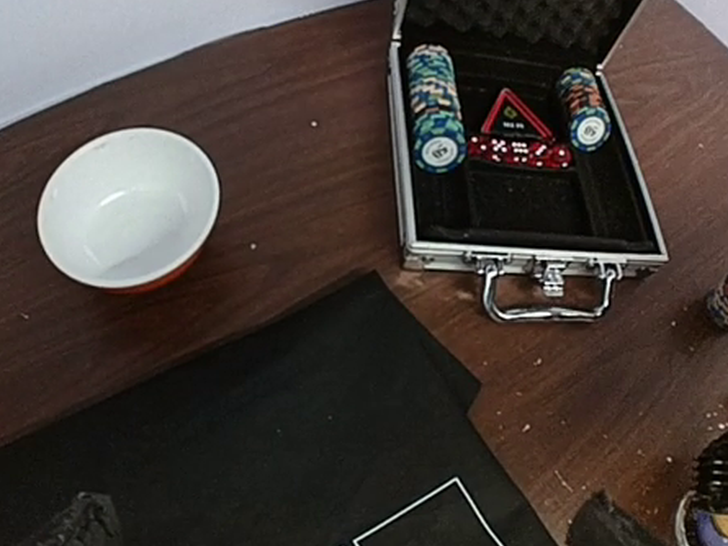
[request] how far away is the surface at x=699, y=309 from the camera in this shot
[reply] about 0.397 metres
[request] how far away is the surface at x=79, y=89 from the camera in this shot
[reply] about 0.427 metres
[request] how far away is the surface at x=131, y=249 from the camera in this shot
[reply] about 0.345 metres
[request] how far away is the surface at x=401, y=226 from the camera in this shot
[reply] about 0.374 metres
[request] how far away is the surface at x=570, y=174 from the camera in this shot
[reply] about 0.420 metres
